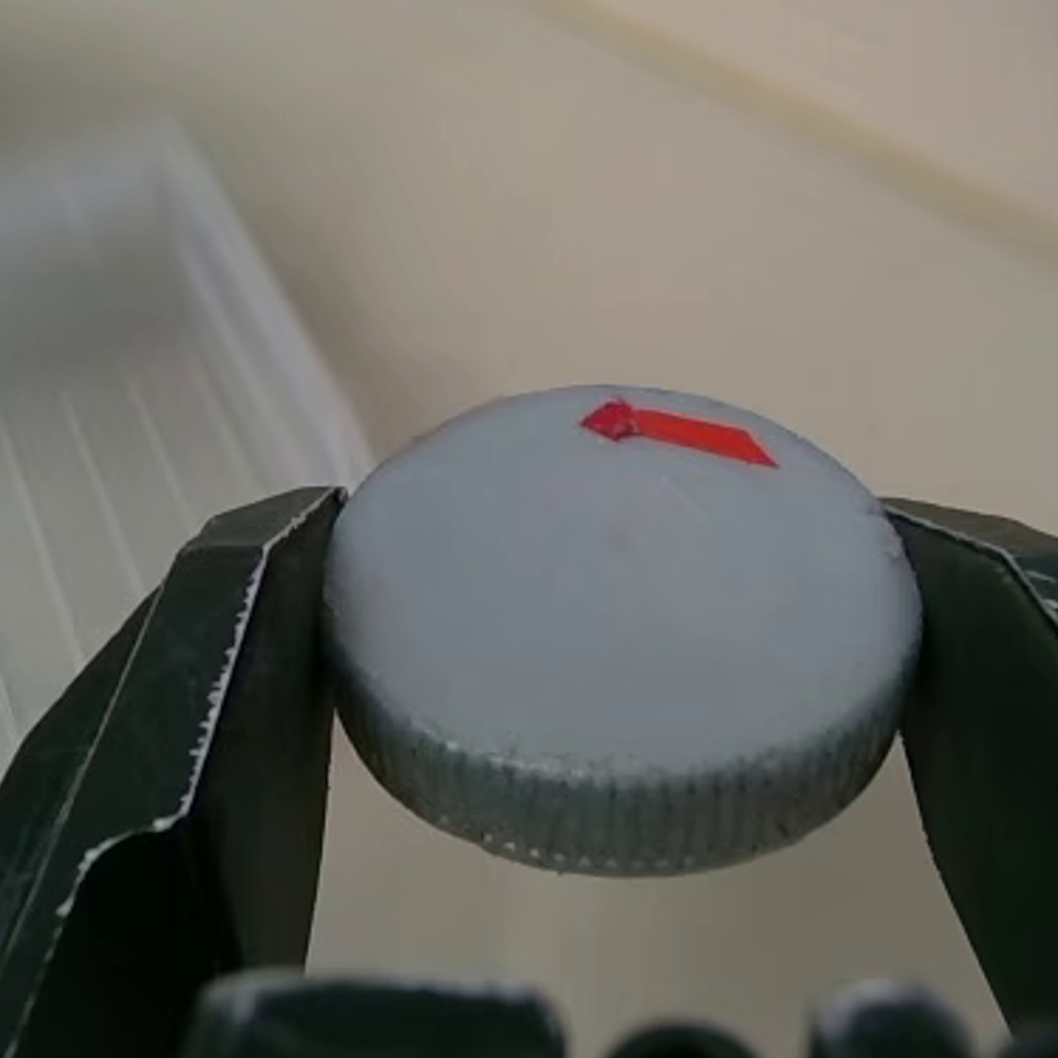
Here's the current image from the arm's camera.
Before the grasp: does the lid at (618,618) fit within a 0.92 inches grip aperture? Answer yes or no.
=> no
